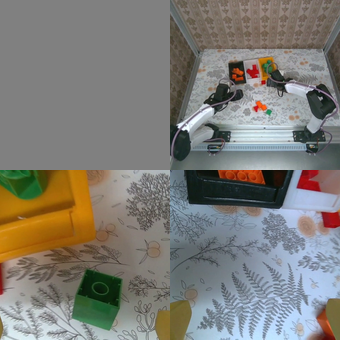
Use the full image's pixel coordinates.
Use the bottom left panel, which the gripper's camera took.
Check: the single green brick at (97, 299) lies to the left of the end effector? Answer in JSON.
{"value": false}
